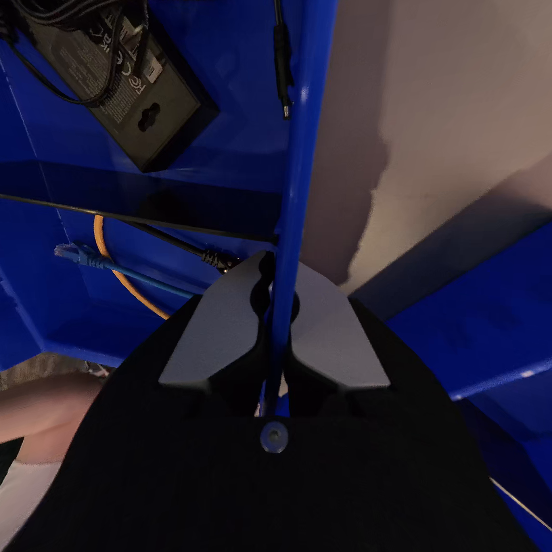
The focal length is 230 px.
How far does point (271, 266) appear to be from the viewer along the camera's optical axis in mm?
117

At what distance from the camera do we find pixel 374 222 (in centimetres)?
18.3

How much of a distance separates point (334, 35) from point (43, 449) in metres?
0.734

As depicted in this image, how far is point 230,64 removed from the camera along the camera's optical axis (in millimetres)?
119

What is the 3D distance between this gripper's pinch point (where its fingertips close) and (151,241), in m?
0.109

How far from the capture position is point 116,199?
0.120 meters

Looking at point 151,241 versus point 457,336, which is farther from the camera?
point 151,241

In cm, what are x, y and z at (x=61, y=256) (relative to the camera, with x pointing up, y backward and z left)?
(1.6, -18.4, 17.0)

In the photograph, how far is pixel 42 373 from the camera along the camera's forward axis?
2.032 metres

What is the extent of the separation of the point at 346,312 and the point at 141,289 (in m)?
0.194

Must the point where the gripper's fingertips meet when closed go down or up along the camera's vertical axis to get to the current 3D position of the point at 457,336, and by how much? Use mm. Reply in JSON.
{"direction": "down", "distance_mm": 46}

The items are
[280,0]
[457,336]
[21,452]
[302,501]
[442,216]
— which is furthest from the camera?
[21,452]

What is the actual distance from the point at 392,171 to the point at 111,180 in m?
0.185

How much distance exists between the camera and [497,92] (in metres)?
0.133

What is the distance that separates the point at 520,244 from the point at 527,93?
0.087 metres

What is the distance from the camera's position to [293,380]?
72mm

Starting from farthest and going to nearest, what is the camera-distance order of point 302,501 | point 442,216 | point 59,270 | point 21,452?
point 21,452 > point 59,270 > point 442,216 > point 302,501

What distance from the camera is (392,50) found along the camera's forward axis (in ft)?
0.453

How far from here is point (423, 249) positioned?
0.593 ft

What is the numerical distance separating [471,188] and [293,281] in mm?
163

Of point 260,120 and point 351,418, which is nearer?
point 351,418

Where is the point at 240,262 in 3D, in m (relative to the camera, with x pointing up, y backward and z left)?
(0.010, -0.173, 0.027)

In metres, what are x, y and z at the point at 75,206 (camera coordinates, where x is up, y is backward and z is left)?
(0.033, -0.112, 0.097)

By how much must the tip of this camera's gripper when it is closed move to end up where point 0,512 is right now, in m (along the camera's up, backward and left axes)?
(-0.435, -0.274, 0.494)

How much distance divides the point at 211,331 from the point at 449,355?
0.133 m

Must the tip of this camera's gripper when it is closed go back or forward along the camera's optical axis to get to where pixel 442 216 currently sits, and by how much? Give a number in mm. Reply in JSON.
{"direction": "forward", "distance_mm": 25}
